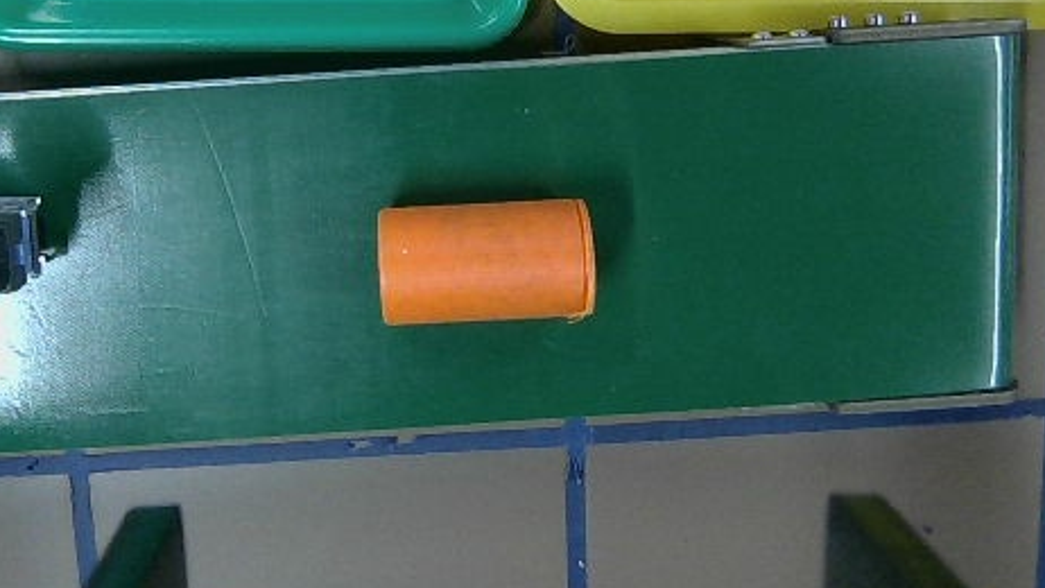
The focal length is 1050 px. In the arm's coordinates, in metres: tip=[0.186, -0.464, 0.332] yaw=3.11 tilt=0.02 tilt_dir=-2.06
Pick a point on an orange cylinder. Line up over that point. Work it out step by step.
Orange cylinder: pixel (503, 258)
Spot straight below the gripper: (449, 235)
Gap right in the picture ≈ 0.020 m
Gap up in the picture ≈ -0.008 m
Picture right, in the arm's axes = (cos(yaw), sin(yaw)) = (cos(3.11), sin(3.11)) = (-1.000, 0.032)
Picture up, in the arm's axes = (-sin(yaw), cos(yaw)) = (-0.032, -1.000)
Move = gap right × picture right + gap up × picture up = 0.020 × (-1.000, 0.032) + (-0.008) × (-0.032, -1.000) = (-0.020, 0.009) m
New position = tip + move = (0.186, -0.464) + (-0.020, 0.009) = (0.166, -0.455) m
Length of the move = √((-0.020)² + 0.009²) = 0.022 m
Lined up before the move (within 0.02 m)? 0.022 ≥ 0.02, so no
